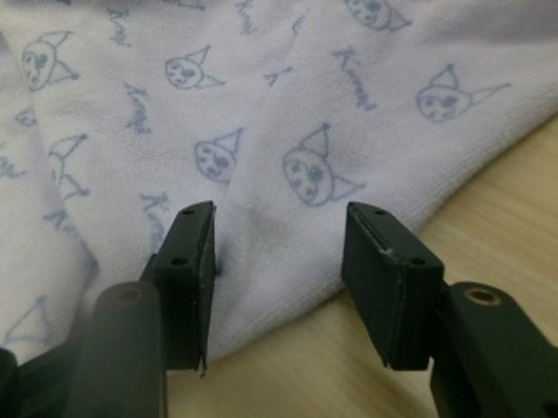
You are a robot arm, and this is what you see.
How far from the camera would you say the cloth at <271, 105> is? Give it in inches. Format: JSON
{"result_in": 5.4}
From where this photo was taken, how far away is the spot at <46, 190>? Give it in inches. Format: JSON
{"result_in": 5.5}
Q: distance between the cloth at <271, 105> and the spot at <46, 190>? Give it in inches. Format: JSON
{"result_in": 3.7}
farther from camera: the spot at <440, 343> or the spot at <304, 121>? Format: JSON
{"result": "spot at <304, 121>"}
What's the camera's distance to the spot at <408, 166>? Give it in inches. Format: JSON
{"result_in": 4.5}
